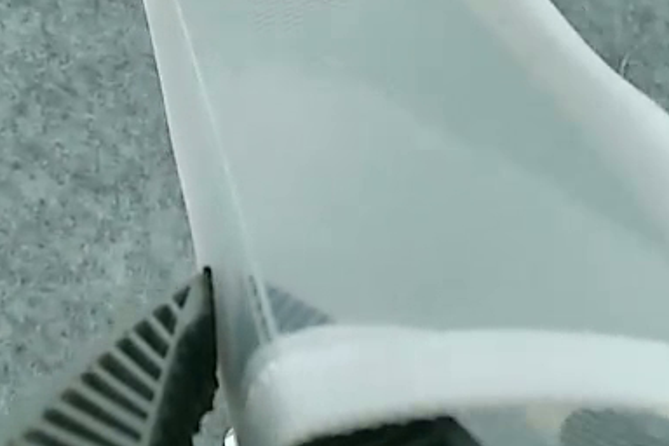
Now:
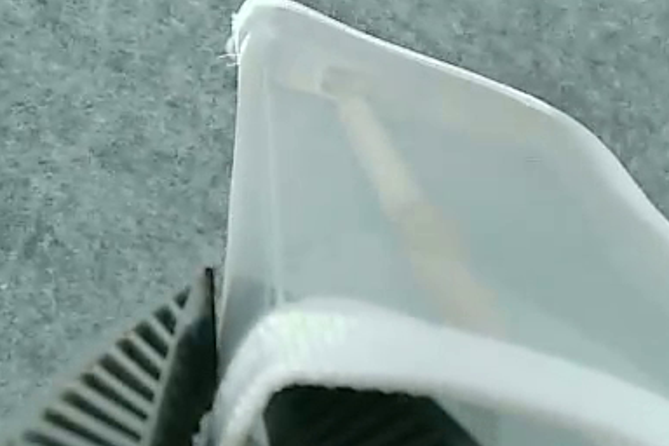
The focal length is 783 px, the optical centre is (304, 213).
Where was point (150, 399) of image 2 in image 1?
on the gripper
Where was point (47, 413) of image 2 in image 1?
on the gripper
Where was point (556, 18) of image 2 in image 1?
out of view
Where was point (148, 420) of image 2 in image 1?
on the gripper
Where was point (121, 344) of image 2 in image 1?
on the gripper
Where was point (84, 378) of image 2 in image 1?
on the gripper
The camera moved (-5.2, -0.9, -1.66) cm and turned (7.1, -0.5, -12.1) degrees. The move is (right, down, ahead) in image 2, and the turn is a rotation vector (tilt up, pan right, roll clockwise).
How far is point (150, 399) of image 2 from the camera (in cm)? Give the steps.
Match in image 1: it moves with the camera, so can't triangulate
Depth ≈ 9.8 cm
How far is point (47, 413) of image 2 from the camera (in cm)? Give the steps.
Match in image 1: it moves with the camera, so can't triangulate
Depth ≈ 9.4 cm
